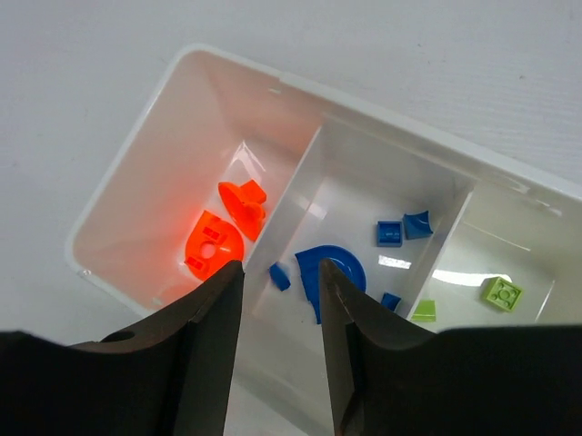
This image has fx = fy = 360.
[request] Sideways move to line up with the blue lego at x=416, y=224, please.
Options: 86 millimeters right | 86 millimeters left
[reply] 86 millimeters right
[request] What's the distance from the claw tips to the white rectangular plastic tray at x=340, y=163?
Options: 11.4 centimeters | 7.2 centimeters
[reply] 11.4 centimeters
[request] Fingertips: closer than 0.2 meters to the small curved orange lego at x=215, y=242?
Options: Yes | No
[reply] Yes
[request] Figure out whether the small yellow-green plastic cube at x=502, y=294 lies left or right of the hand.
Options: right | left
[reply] right
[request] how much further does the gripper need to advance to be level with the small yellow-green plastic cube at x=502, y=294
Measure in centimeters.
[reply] 2.2 centimeters
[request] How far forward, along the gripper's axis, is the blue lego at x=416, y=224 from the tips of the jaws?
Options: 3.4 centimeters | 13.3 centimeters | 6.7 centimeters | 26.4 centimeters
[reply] 6.7 centimeters
